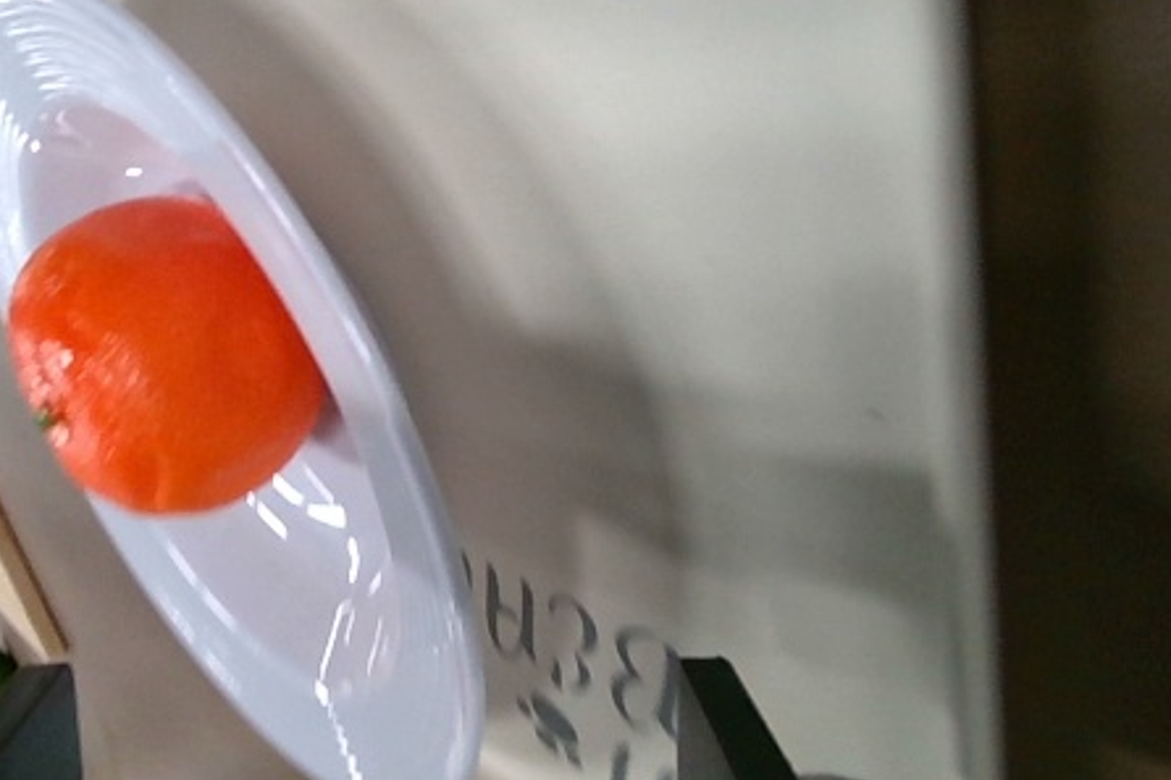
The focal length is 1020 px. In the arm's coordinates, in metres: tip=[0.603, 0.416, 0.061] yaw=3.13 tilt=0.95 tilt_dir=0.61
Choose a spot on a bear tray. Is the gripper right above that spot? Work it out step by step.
Bear tray: pixel (652, 64)
Where the gripper would land: (608, 502)
Offset right in the image ≈ -0.001 m
Offset up in the image ≈ 0.087 m
Image right, in the arm's axes = (cos(yaw), sin(yaw)) = (cos(3.13), sin(3.13)) = (-1.000, 0.012)
Image up, in the arm's axes = (-sin(yaw), cos(yaw)) = (-0.012, -1.000)
Move = offset right * image right + offset up * image up = -0.001 * (-1.000, 0.012) + 0.087 * (-0.012, -1.000) = (0.000, -0.087) m
New position = tip + move = (0.603, 0.416) + (0.000, -0.087) = (0.603, 0.329) m
Distance to move = sqrt(0.000^2 + (-0.087)^2) = 0.087 m
Lined up (within 0.02 m)? 0.087 >= 0.02, so no
